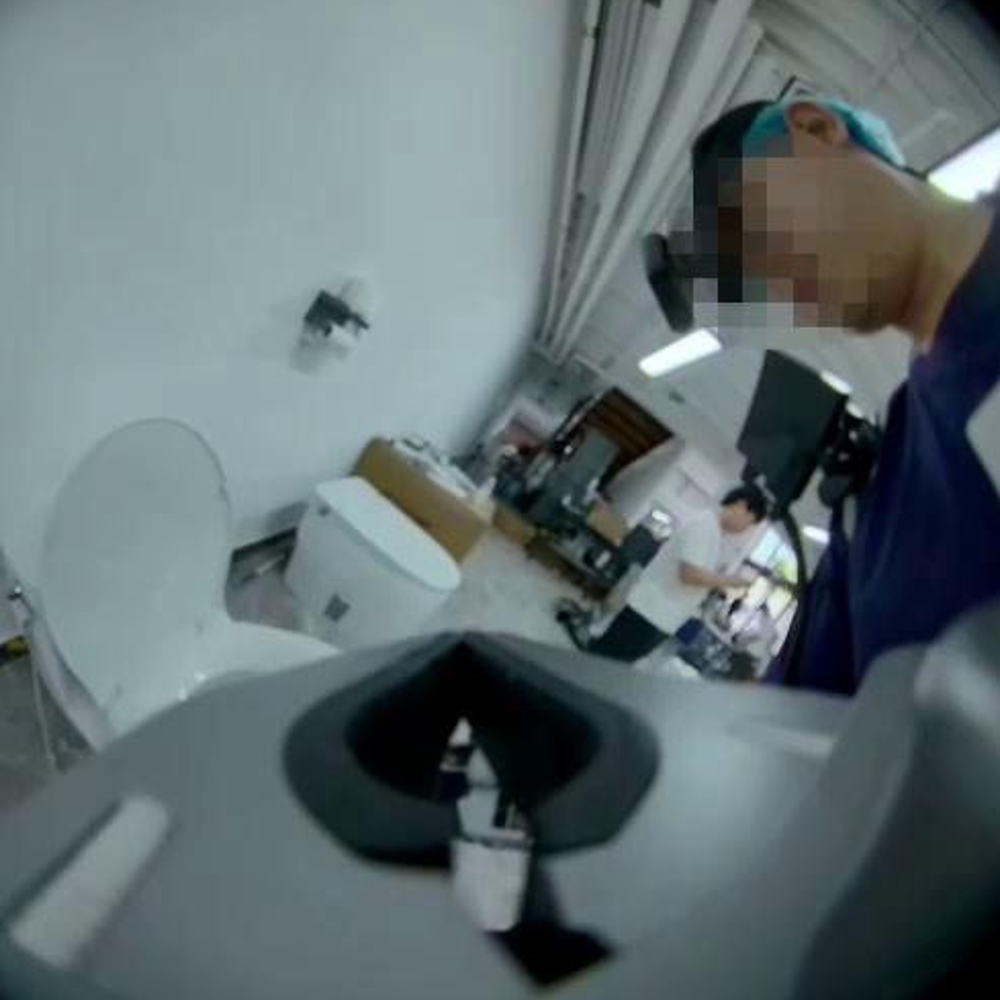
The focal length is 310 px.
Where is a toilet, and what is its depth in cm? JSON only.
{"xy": [367, 569], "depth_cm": 106.9}
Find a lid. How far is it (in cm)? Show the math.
Position in the image: (381, 526)
Edges: (330, 481), (454, 588)
Span in pixels = sqrt((454 - 330)^2 + (588 - 481)^2) = 164 px
Actual span: about 64.9 cm
Distance from the camera = focal length * actual span / span in pixels = 310 * 64.9 / 164 = 122.7 cm
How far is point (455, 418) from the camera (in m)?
2.955
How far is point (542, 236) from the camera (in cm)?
166.9
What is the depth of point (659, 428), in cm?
405.4
